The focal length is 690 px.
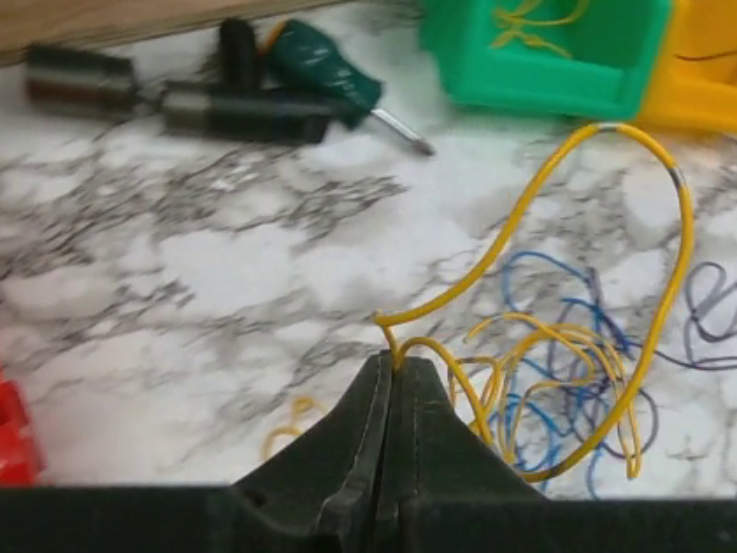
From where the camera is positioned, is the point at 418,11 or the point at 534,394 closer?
the point at 534,394

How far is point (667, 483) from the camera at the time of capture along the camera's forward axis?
330 millimetres

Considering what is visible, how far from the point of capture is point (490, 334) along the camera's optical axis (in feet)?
1.09

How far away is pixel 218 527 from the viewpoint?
0.03 m

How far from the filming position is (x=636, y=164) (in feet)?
1.38

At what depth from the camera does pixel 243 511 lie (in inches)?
1.44

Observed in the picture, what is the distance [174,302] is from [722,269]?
31.9 cm

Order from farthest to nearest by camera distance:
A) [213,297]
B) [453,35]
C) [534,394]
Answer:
[453,35], [534,394], [213,297]

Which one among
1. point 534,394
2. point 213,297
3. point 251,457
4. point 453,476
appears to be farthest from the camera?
point 534,394

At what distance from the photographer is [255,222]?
0.32 m

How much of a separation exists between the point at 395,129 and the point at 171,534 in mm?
335

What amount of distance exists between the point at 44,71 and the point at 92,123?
3.2 centimetres

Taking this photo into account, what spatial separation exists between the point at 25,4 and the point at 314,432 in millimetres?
293

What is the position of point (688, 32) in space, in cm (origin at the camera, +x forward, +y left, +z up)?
(48.2, -23.3, 17.8)

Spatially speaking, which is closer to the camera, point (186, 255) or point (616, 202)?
point (186, 255)

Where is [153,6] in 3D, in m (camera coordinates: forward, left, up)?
(0.335, 0.101, 0.127)

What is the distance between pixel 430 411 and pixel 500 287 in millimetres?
250

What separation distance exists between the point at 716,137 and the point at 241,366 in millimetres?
364

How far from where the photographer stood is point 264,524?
0.131ft

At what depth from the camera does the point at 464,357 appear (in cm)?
32.4

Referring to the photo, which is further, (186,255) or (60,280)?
(186,255)

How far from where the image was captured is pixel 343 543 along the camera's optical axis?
0.162 ft

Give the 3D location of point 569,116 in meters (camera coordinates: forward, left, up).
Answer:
(0.416, -0.124, 0.098)
